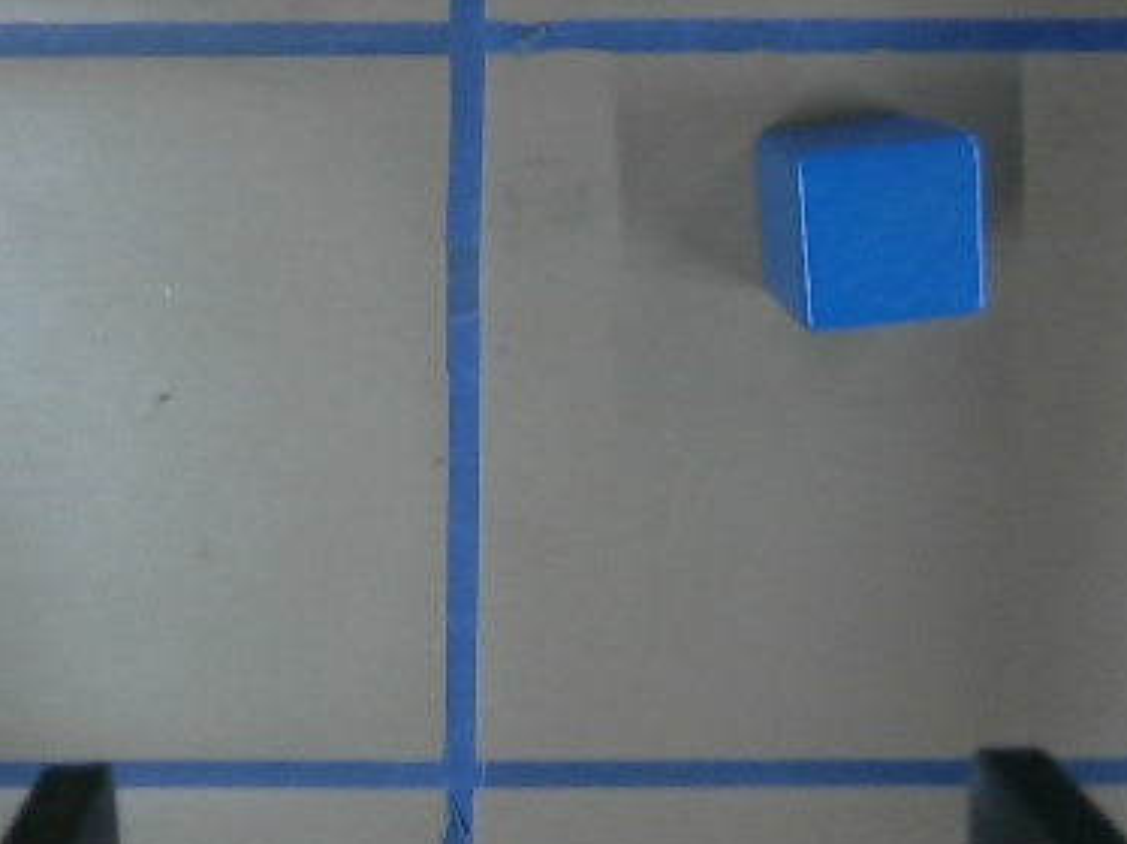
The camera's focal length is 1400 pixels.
Tell me how far into the scene the blue block sits, measured from the camera. (in mm) No need to be exact. Spell it out.

three hundred seventy-two millimetres

What width must the gripper clear to close on the blue block? (in mm) No need to be exact. Spell it out.

sixty millimetres

